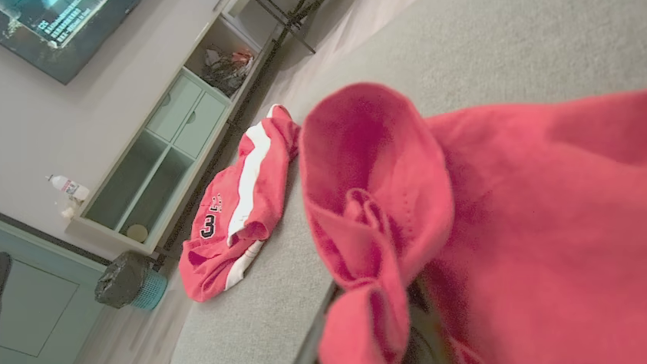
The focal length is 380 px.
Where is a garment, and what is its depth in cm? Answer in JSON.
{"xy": [239, 214], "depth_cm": 36.0}
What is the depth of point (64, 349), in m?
2.504
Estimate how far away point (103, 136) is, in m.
2.157
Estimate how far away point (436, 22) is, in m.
0.315
